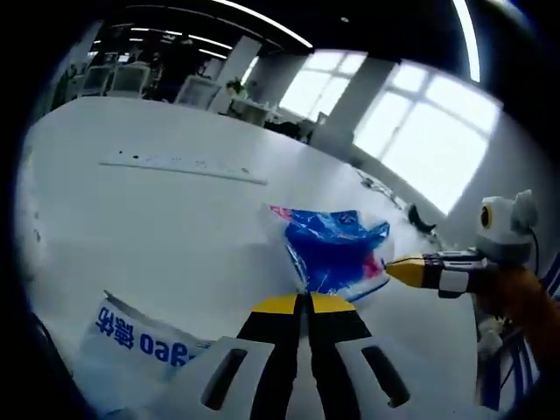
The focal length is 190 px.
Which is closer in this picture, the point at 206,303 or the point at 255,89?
the point at 206,303

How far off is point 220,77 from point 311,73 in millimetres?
2550

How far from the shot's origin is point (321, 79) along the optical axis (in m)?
2.896

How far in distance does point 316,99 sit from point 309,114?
33.8 centimetres

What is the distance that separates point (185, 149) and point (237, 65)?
218.70 inches

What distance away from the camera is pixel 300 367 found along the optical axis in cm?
10.2

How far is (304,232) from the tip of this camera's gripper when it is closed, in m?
0.043

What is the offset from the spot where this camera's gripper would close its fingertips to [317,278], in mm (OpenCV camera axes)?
(17, -2, 10)

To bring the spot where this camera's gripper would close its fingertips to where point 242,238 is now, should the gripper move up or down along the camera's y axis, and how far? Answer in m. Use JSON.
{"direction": "up", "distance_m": 0.026}

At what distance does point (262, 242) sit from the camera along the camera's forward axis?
19.7 cm

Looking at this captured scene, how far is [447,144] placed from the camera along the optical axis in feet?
5.040

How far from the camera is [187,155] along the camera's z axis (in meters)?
0.263

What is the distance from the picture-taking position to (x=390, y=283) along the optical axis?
257 millimetres

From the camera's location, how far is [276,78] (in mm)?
3836

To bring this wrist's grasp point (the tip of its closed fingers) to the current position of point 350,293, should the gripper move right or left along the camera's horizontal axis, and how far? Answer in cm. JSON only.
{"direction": "right", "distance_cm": 4.7}

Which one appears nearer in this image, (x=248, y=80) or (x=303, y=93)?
(x=303, y=93)

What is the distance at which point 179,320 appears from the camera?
0.089 m

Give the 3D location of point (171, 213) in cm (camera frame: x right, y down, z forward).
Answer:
(-13.0, -0.2, 15.7)

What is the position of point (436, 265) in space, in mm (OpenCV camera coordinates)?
(136, 50, 141)

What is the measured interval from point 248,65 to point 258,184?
585.3cm

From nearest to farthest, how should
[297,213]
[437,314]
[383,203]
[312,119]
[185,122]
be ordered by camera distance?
[297,213]
[437,314]
[185,122]
[383,203]
[312,119]

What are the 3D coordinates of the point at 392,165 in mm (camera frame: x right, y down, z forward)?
(1179, -614, 2072)

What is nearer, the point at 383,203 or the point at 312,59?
the point at 383,203

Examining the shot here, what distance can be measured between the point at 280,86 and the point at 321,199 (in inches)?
179.94

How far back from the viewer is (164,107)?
43.3cm

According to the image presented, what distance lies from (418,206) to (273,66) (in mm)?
5127

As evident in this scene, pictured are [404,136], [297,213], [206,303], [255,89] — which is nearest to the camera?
[206,303]
